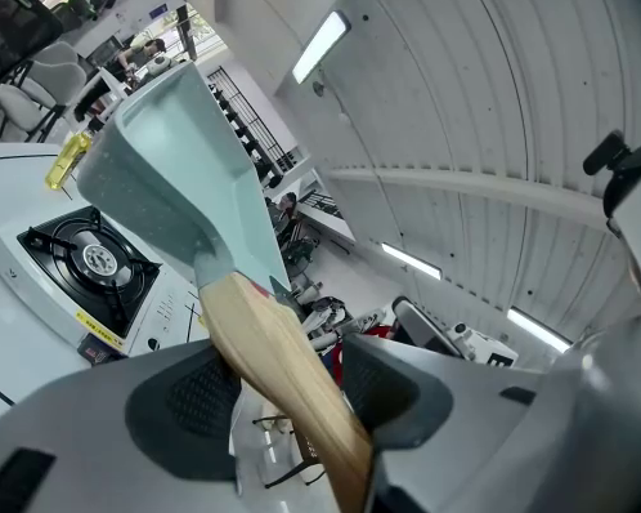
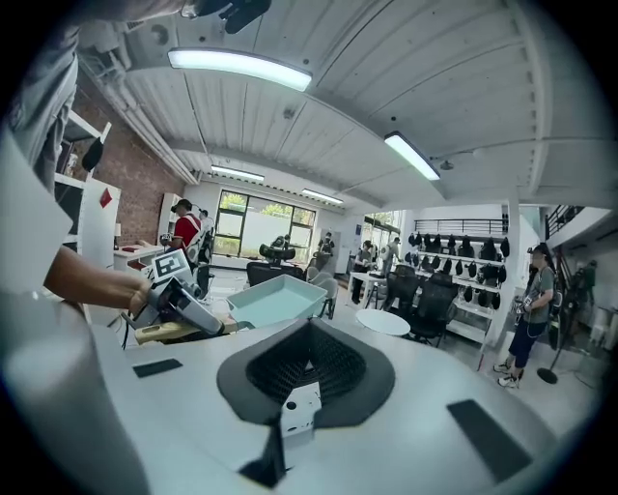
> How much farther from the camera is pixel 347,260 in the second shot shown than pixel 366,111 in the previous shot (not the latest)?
3.38 m
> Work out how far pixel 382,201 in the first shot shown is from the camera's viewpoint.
3.31 m
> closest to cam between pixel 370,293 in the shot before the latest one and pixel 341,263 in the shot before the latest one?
pixel 370,293 in the shot before the latest one
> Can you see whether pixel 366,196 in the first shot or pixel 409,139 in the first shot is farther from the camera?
pixel 366,196 in the first shot
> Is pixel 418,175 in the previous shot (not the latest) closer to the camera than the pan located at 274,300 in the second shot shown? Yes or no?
no
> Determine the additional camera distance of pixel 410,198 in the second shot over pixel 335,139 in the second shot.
1.36 m
